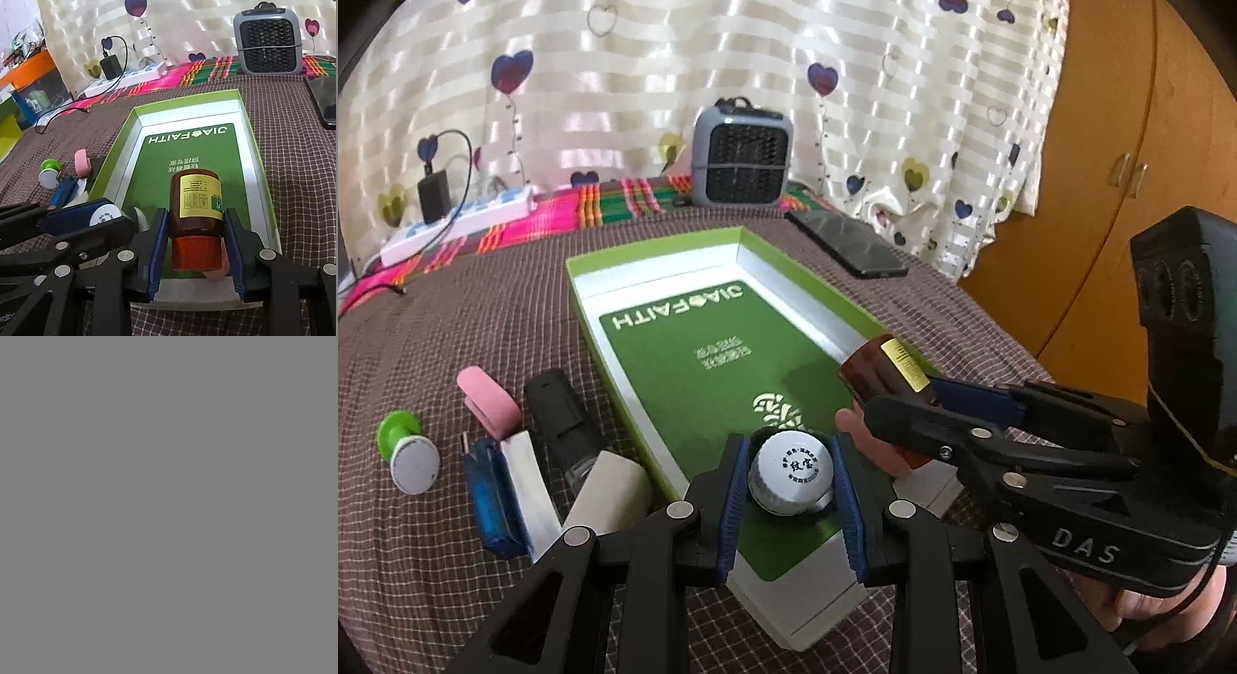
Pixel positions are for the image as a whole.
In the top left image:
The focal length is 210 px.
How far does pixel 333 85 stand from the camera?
0.246m

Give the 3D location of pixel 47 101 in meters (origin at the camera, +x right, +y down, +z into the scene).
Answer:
(-0.428, -0.223, 0.639)

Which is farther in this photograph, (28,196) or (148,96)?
(148,96)

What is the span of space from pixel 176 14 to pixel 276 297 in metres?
0.584

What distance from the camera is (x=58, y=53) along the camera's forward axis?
1.863 ft

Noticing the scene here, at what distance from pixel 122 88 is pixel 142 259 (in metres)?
0.536

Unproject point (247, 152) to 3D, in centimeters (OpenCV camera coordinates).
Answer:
(8.1, -1.6, 20.8)

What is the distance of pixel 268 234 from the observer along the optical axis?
13.5 centimetres

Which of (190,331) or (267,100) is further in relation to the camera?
(267,100)

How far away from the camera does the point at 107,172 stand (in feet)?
0.707

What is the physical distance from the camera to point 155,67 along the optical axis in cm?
51.3

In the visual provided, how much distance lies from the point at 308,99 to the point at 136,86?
0.401m

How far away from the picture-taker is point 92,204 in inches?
5.84

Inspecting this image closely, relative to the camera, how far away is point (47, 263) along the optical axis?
8.5 centimetres

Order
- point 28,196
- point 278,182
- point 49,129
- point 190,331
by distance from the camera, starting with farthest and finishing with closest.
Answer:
point 49,129 > point 28,196 > point 278,182 > point 190,331

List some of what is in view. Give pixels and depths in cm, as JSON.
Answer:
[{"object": "grey fan heater", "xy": [268, 39], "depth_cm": 28.1}, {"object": "white power strip", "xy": [126, 79], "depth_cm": 53.2}, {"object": "black charger", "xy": [110, 66], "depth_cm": 54.0}]

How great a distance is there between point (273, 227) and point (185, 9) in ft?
1.760

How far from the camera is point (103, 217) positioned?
140mm
